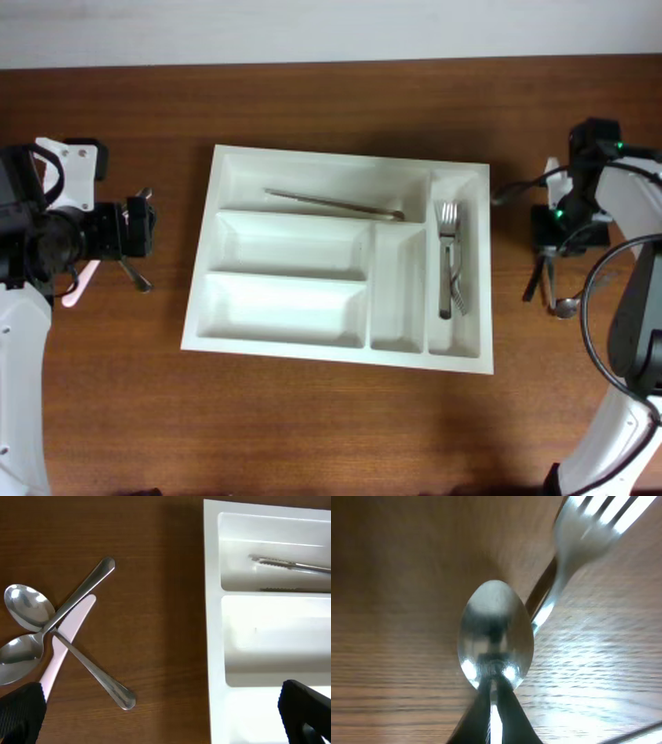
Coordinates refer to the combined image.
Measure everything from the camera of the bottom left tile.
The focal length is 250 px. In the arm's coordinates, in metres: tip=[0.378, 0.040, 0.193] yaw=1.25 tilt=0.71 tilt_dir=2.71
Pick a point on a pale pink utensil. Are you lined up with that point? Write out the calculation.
Pale pink utensil: pixel (55, 659)
Spot straight below the gripper: (146, 678)
Gap right in the image: about -0.104 m
Gap up in the image: about 0.019 m
Image right, in the arm's axes = (cos(yaw), sin(yaw)) = (cos(1.25), sin(1.25)) = (0.315, 0.949)
Image up, in the arm's axes = (-sin(yaw), cos(yaw)) = (-0.949, 0.315)
Move = gap right * image right + gap up * image up = -0.104 * (0.315, 0.949) + 0.019 * (-0.949, 0.315) = (-0.051, -0.093) m
Target = tip + move = (0.378, 0.040) + (-0.051, -0.093) = (0.327, -0.053) m
Distance to move = sqrt((-0.051)^2 + (-0.093)^2) = 0.106 m
Lined up (within 0.02 m)? 0.106 >= 0.02, so no
